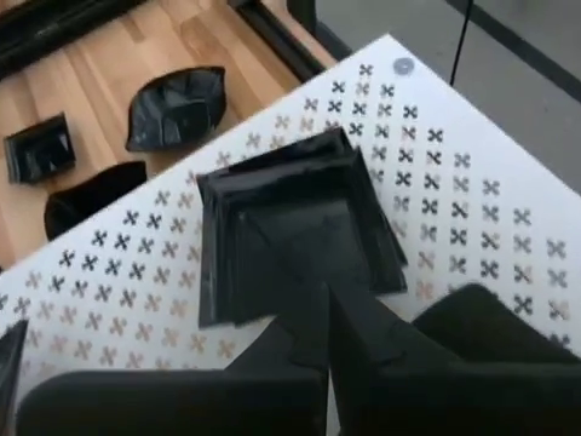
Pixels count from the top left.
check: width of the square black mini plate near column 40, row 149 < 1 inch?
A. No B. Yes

A.

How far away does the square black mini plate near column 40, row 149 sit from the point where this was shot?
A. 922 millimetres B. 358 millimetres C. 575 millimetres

B.

